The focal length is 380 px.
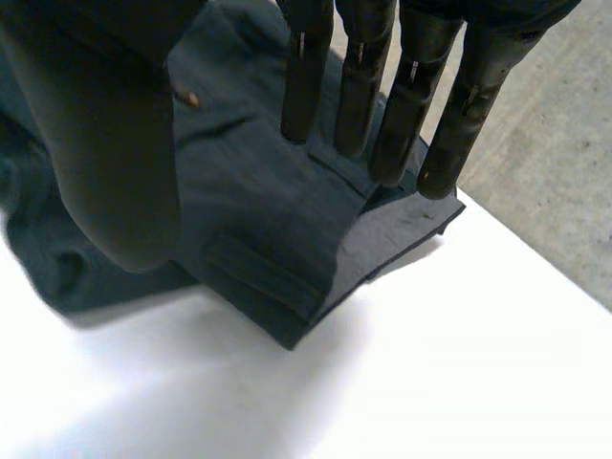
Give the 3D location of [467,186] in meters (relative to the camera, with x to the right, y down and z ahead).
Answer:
(0.271, -0.065, 0.619)

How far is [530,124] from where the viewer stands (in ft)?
1.803

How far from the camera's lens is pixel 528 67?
54.5 centimetres

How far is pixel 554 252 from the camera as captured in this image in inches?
21.45

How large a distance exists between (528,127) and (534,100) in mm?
38

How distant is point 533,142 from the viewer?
1.803 feet

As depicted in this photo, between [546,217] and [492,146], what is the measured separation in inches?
5.22

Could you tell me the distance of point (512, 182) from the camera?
573 millimetres

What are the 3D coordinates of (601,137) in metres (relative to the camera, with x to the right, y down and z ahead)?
(0.398, -0.119, 0.496)

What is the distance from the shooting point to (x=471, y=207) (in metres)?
0.578

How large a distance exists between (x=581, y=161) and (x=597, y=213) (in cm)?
7.5

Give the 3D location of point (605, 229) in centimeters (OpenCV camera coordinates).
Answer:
(40.8, 0.4, 50.2)

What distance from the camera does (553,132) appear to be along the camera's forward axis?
0.532 metres

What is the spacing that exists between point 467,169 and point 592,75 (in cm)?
19.9

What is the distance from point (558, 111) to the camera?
0.525 metres

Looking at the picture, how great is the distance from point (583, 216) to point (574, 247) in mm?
45

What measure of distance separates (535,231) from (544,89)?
8.10 inches

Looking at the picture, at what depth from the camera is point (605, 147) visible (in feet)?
1.622
